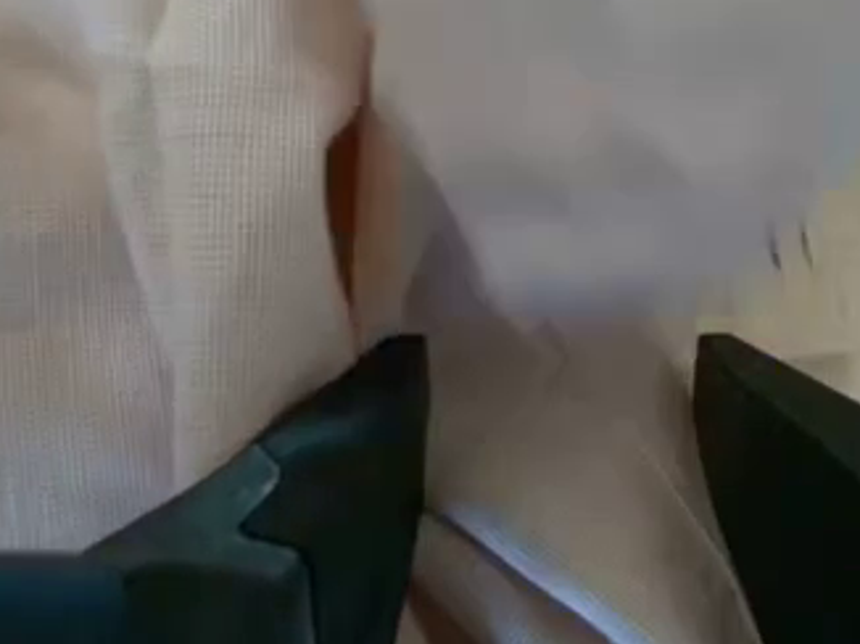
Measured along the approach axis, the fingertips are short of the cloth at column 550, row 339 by 0.9cm.
